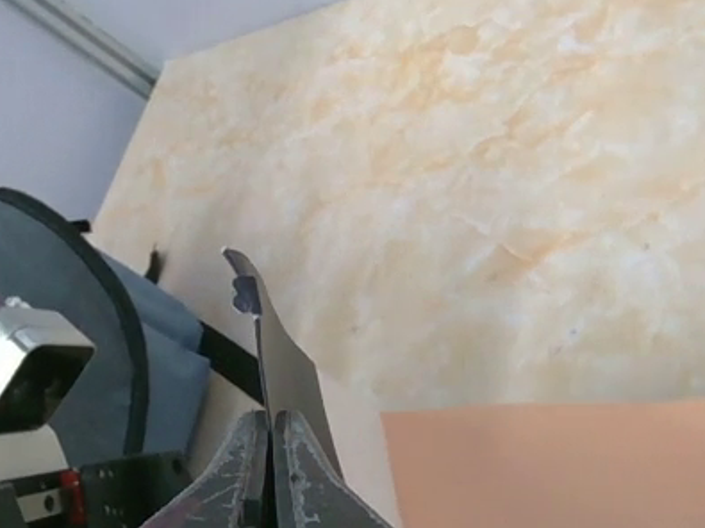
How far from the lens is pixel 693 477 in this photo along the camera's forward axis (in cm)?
26.6

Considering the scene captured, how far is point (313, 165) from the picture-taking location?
62.1 cm

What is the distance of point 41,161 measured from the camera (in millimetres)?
873

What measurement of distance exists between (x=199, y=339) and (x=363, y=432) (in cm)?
19.5

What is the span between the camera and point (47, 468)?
280mm

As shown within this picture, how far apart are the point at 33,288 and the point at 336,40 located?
36.9cm

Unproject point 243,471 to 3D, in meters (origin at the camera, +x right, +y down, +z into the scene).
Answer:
(-0.015, 0.029, 0.106)

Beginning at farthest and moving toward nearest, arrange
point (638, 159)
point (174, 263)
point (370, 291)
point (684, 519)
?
point (174, 263), point (370, 291), point (638, 159), point (684, 519)

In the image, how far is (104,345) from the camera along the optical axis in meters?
0.443

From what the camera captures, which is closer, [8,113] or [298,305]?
[298,305]

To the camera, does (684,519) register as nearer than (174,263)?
Yes

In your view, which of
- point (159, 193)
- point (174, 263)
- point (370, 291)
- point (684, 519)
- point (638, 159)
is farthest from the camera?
point (159, 193)

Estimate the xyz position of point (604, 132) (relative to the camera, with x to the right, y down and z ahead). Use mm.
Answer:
(139, -72, 448)

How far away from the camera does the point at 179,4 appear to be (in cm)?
80.0

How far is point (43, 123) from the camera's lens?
87.4 cm

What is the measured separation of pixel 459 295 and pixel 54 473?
260 millimetres

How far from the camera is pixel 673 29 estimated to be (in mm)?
450

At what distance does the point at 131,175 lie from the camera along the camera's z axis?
0.840 metres

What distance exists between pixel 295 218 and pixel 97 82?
1.479ft

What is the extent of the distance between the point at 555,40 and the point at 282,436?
440 mm

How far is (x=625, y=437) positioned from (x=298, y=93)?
48.2cm

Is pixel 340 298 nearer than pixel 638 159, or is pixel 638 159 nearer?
pixel 638 159

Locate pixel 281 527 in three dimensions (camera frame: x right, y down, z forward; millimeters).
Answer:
(-9, 33, 93)
